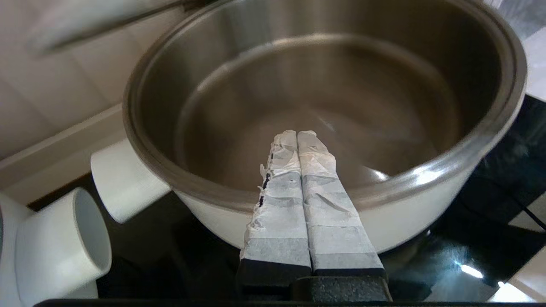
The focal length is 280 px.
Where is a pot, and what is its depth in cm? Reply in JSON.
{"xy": [389, 73], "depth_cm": 32.6}
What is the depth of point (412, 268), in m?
0.223
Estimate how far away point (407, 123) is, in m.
0.297
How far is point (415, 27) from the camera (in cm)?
29.5
